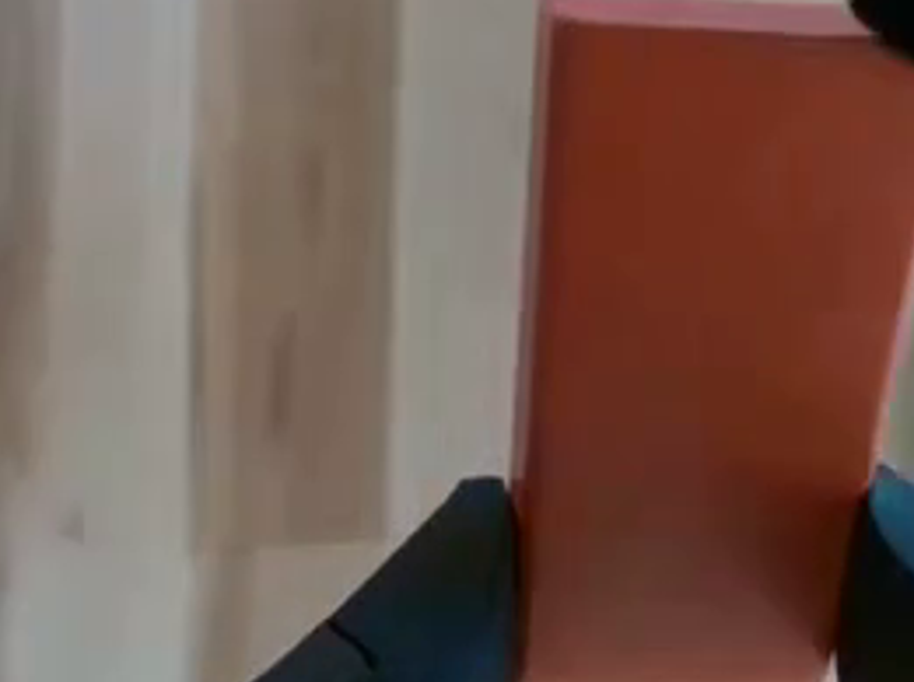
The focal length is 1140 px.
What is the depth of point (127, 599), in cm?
24.3
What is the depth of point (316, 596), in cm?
25.8
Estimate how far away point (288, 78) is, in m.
0.250
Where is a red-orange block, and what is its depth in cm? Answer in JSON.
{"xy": [737, 127], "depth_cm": 8.2}
